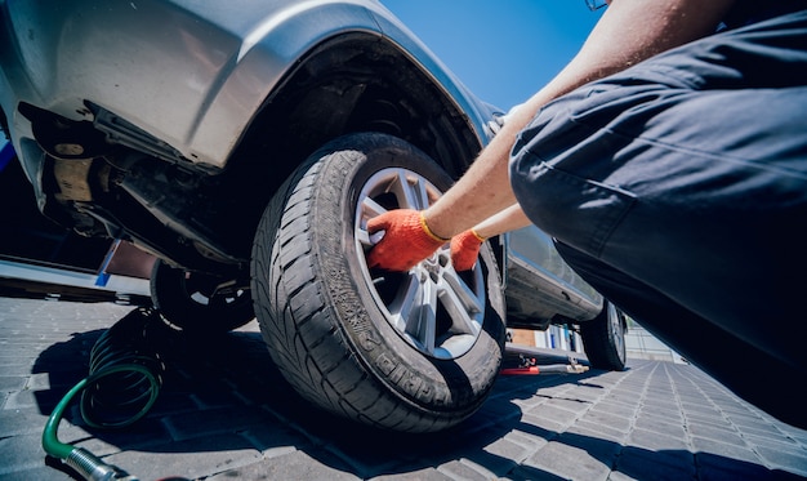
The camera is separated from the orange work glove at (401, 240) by 83.0 centimeters.
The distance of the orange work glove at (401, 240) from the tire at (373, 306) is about 16.0 centimeters.
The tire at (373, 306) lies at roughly 77.6 centimeters from the camera.
